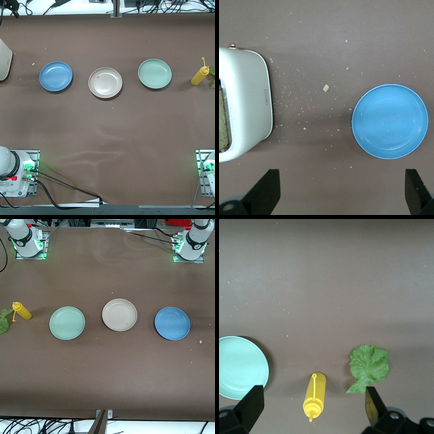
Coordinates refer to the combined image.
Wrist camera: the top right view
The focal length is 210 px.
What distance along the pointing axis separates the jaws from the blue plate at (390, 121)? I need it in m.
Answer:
Approx. 0.400 m.
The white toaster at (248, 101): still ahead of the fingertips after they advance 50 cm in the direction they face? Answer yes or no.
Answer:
No.
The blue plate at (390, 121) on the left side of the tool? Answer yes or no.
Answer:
No.
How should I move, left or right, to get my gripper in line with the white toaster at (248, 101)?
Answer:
Left.
